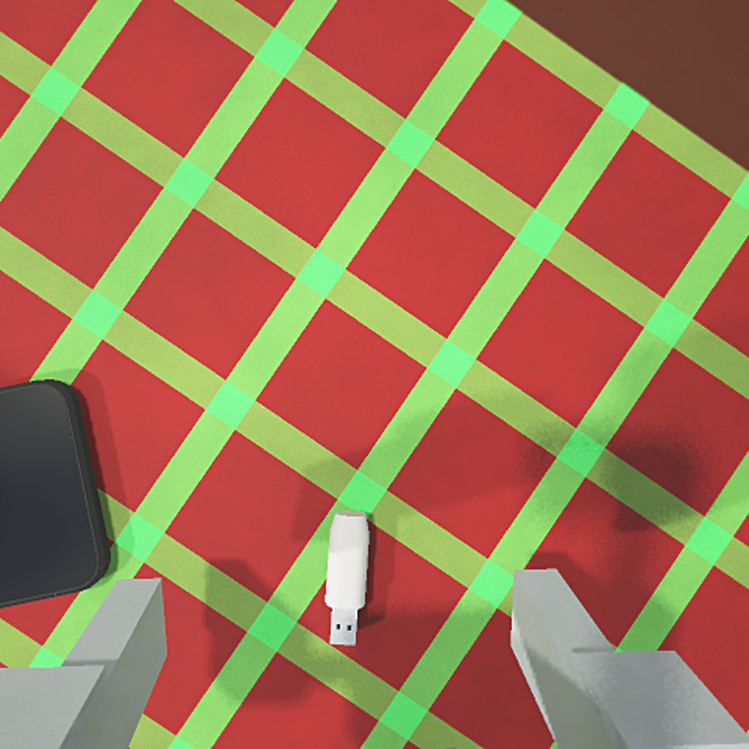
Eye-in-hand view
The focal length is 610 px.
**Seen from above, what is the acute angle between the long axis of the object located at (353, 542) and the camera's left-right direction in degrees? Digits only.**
86

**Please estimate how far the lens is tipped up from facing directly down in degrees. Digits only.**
4

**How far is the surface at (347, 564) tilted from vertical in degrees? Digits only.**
89

